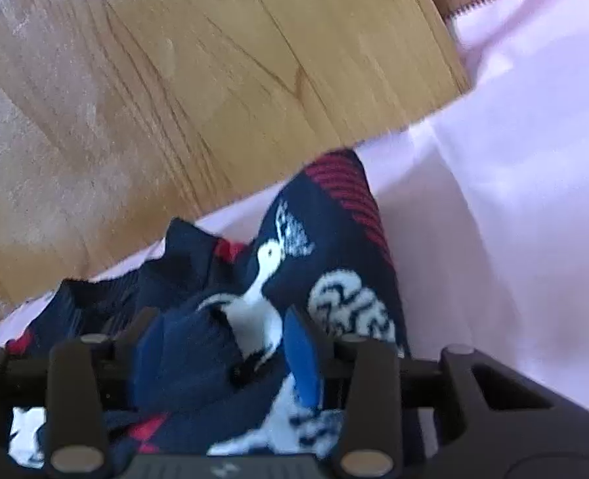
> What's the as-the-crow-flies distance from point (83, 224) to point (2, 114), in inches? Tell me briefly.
Roughly 4.2 inches in a straight line.
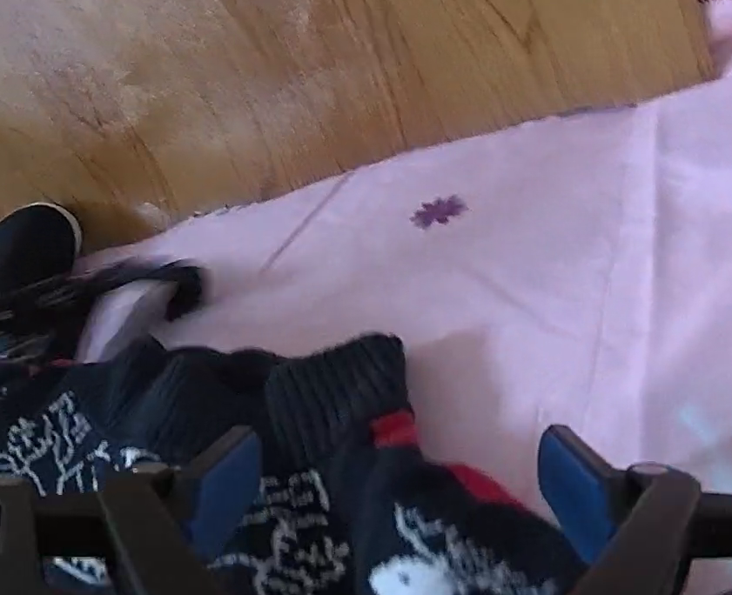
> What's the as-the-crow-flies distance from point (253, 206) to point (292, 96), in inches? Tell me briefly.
Roughly 2.9 inches in a straight line.
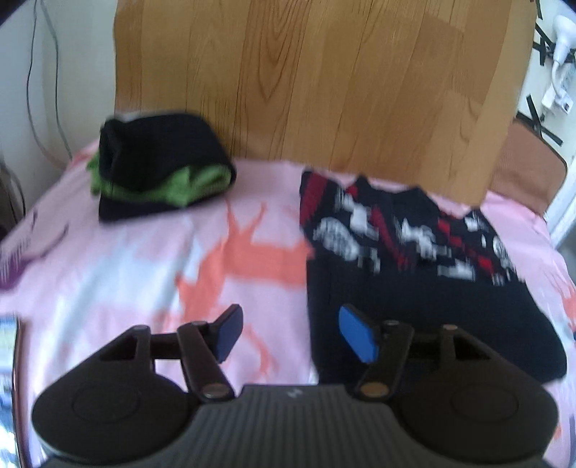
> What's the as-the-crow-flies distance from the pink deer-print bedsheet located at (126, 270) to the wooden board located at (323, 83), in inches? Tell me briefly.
Roughly 14.8 inches in a straight line.
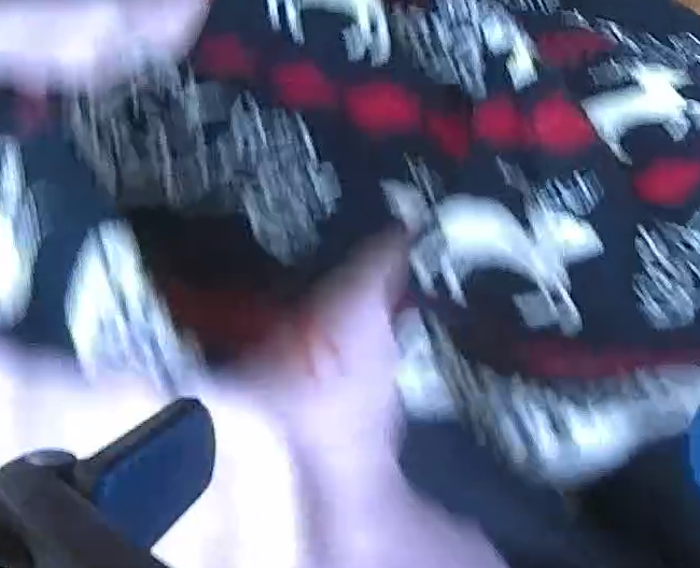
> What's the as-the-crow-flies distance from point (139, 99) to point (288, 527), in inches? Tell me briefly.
Roughly 5.7 inches in a straight line.
